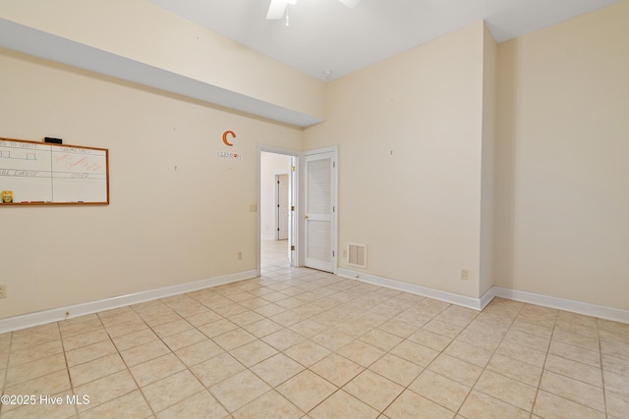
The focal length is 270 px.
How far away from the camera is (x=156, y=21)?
9.48 ft

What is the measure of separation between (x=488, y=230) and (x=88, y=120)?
4999mm

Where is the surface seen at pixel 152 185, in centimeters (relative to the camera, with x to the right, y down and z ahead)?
(-211, -31, 347)

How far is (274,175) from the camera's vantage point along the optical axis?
8953 millimetres

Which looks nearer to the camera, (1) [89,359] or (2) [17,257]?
(1) [89,359]

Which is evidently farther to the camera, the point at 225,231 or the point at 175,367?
the point at 225,231

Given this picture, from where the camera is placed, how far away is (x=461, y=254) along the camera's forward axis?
332 centimetres

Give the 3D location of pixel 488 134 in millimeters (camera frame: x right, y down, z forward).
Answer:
(2200, -942, 3359)

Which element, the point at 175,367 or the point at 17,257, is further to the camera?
the point at 17,257

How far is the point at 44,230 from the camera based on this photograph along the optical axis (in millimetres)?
2793

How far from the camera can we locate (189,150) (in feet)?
12.4

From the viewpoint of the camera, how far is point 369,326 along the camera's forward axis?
2.79 meters

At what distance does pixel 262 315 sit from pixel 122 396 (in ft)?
4.77

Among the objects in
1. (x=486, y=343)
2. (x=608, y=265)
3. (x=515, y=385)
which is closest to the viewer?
(x=515, y=385)

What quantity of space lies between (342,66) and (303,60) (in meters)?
0.65

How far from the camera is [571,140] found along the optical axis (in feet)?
10.1

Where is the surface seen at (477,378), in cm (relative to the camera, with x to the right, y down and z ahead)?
(120, 124, 196)

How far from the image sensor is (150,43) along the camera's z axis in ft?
9.36

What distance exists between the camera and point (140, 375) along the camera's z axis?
1970 millimetres

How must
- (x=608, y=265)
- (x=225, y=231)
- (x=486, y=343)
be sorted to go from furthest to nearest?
(x=225, y=231)
(x=608, y=265)
(x=486, y=343)

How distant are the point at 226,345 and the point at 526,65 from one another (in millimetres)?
4700

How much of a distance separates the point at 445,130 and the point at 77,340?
180 inches

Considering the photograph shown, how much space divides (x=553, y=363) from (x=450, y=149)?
2.37 m
